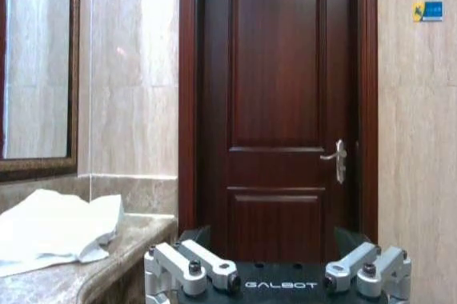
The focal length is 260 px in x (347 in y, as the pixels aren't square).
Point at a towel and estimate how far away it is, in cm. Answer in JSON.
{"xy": [57, 226], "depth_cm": 65.4}
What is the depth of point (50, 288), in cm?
53.3
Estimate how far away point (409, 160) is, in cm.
107.8
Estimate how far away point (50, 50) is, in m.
1.128
